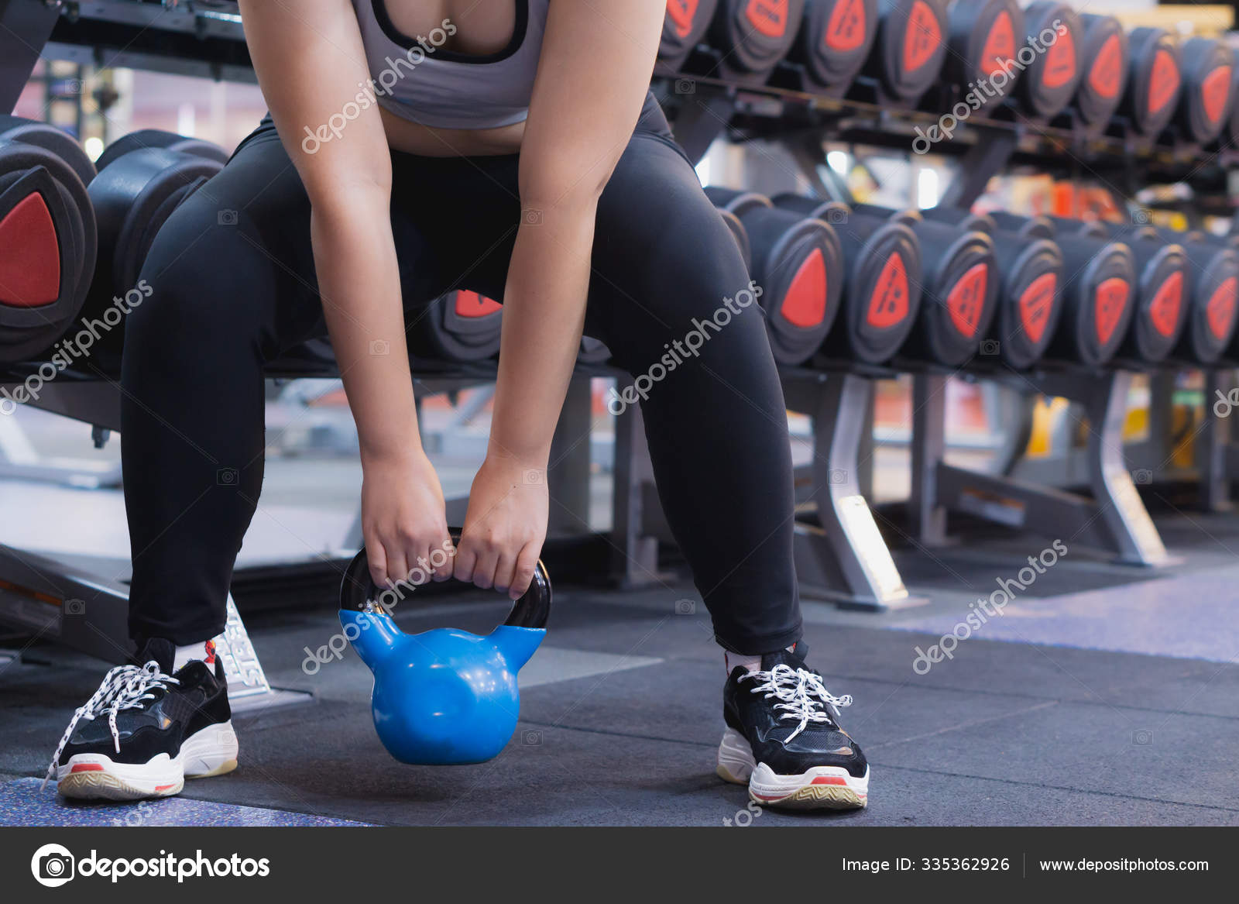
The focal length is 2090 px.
1. Estimate the distance between the camera and the dumbbell at <139, 214>. In feet, please. Leave out the unit.
7.5
2. How far is the blue kettlebell from where the picture was taken, in feet? Leave out the unit.
6.0
3. In this picture, how far from the camera is the black sneaker at <149, 730>, in feet? Leave out the unit.
6.1
4. How far into the scene is the surface at <169, 396>, counting from the camera, in feet? Leave out the unit.
6.1
